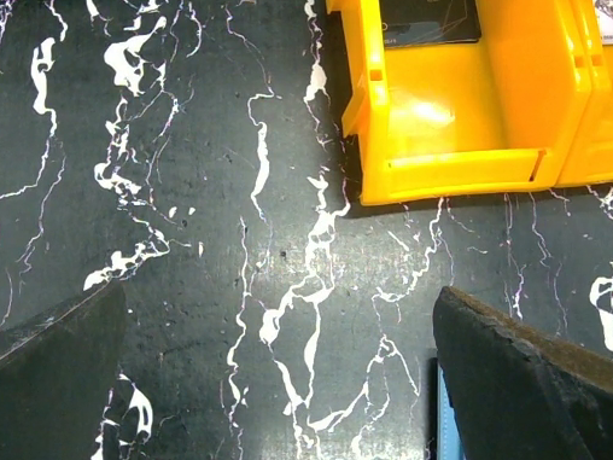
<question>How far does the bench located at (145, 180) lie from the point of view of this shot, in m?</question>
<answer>0.323 m</answer>
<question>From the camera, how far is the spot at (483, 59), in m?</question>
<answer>0.363 m</answer>
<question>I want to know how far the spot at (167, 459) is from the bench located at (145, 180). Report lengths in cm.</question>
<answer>16.6 cm</answer>
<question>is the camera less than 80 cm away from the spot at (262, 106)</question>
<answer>yes</answer>
